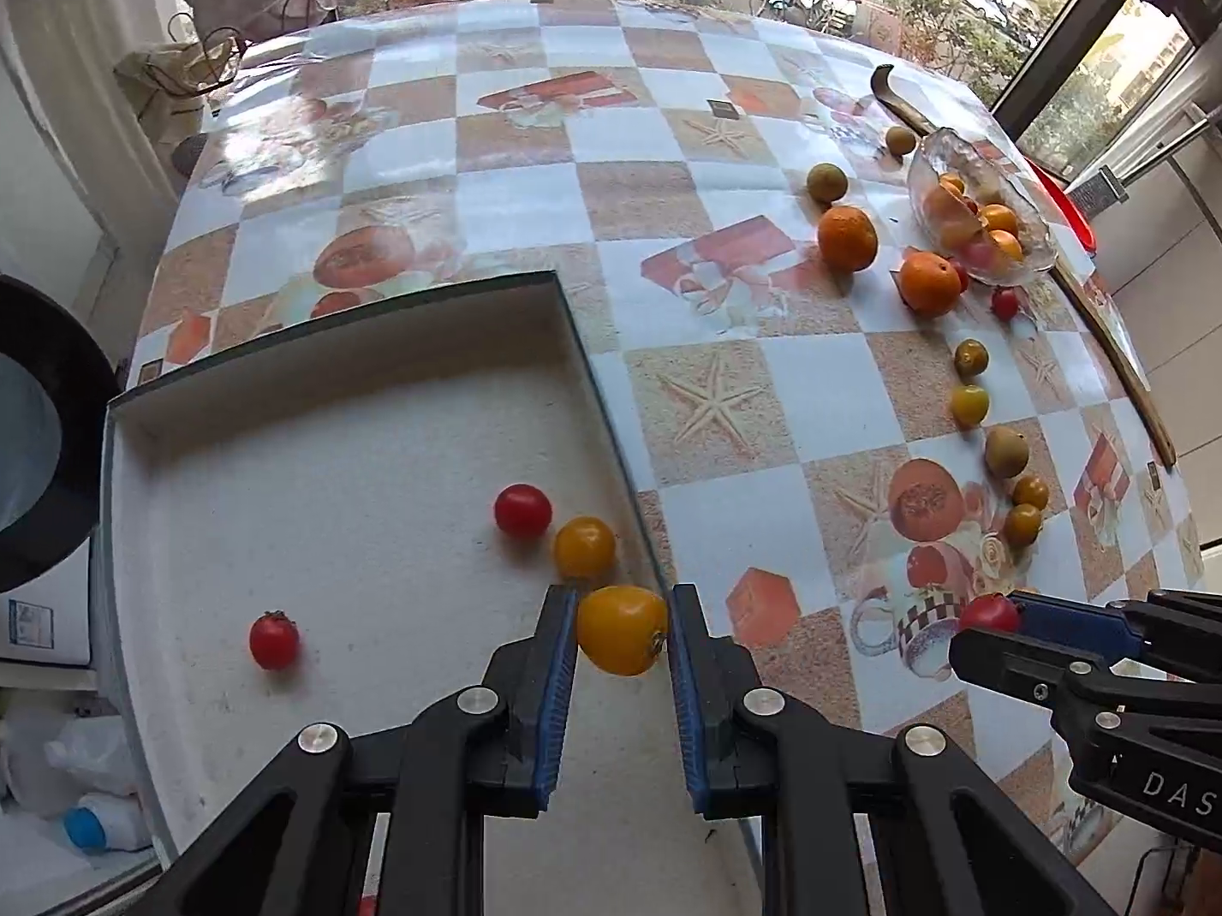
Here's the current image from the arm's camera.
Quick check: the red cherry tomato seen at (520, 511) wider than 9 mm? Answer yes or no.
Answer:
Yes.
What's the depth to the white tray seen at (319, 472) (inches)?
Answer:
7.3
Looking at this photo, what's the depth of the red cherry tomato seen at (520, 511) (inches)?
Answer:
7.0
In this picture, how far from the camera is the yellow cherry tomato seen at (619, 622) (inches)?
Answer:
4.3
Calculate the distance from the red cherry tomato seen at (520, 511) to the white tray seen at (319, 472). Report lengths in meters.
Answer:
0.086
